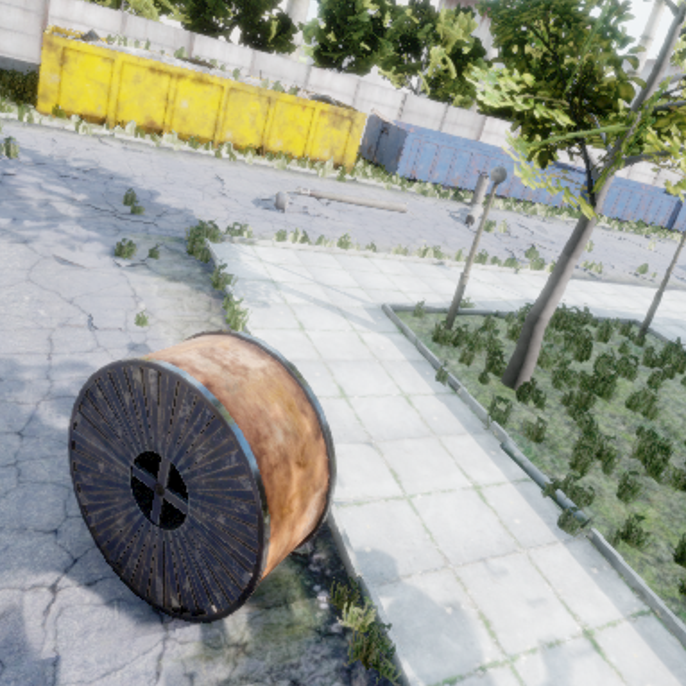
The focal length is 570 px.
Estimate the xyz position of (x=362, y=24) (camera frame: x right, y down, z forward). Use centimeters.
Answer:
(103, -1672, 2790)

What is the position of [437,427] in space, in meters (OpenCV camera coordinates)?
(1.41, 1.16, 8.42)

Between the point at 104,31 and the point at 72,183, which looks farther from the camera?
the point at 104,31

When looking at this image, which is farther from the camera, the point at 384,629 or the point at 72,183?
the point at 72,183

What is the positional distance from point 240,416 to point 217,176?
48.9 ft

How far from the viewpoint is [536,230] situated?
77.2 ft

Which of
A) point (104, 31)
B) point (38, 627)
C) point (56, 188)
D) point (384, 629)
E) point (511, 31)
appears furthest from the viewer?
point (104, 31)

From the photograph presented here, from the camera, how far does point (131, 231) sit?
12.2 metres

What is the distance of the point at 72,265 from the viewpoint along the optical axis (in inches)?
403

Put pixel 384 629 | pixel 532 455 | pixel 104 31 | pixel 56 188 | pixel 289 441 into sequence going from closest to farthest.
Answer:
pixel 289 441, pixel 384 629, pixel 532 455, pixel 56 188, pixel 104 31

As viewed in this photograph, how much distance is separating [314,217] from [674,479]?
455 inches

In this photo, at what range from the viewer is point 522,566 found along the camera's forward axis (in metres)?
6.42

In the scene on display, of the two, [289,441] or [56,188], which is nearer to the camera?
[289,441]

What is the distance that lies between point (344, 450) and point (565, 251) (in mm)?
4837

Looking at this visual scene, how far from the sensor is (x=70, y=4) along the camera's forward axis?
23.9 meters

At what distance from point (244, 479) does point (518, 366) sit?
666 centimetres

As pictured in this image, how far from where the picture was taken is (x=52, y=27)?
2116 cm

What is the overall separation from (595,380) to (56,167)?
45.0ft

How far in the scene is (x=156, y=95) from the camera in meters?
20.3

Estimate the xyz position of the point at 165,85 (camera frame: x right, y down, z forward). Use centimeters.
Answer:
(-630, -934, 2024)

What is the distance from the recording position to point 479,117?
3299 centimetres

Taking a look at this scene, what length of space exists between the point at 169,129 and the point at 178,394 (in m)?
19.3

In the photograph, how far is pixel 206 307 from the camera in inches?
395
